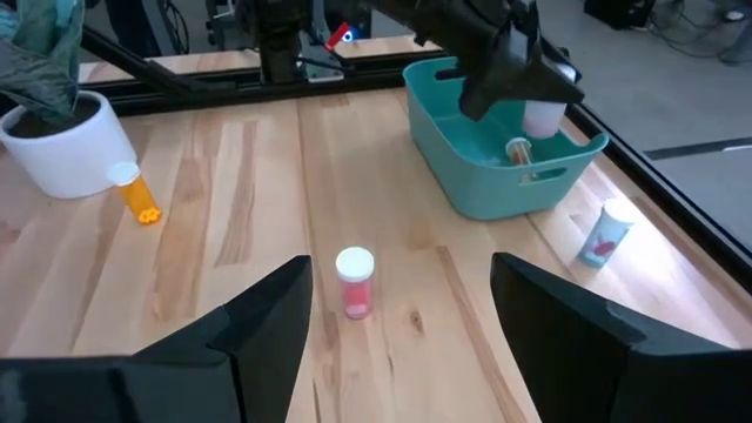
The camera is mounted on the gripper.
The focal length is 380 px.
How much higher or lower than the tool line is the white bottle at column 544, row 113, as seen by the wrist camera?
Just 0.6 inches up.
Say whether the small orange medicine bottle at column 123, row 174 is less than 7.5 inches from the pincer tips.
no
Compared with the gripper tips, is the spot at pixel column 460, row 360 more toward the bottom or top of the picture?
The spot at pixel column 460, row 360 is closer to the bottom edge than the gripper tips.
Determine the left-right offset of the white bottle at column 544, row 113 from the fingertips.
Probably 5.6 inches to the right.
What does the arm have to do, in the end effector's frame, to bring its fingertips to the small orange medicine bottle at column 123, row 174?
Move 9.1 inches to the left, 1.3 inches down and 8.8 inches forward.
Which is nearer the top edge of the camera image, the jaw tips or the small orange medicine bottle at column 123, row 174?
The small orange medicine bottle at column 123, row 174 is closer to the top edge than the jaw tips.
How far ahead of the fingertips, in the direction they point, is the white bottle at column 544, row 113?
Close to 10.0 inches.
